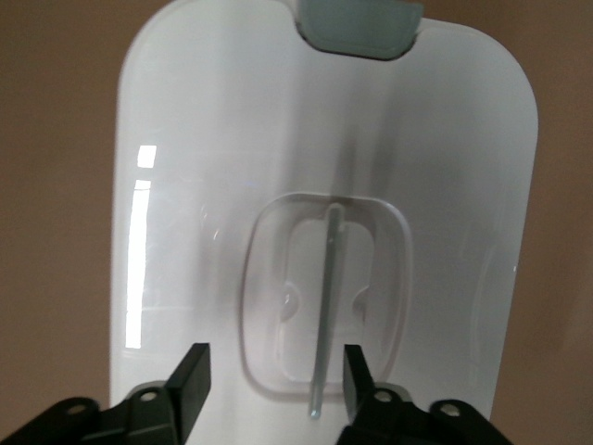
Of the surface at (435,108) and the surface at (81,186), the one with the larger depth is the surface at (81,186).
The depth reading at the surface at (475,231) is 22cm.
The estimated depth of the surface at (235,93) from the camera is 20cm.
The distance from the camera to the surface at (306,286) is 22cm.
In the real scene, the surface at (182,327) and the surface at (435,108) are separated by 20cm, point to point.
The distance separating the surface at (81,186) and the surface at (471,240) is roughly 31cm.
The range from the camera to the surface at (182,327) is 21cm.
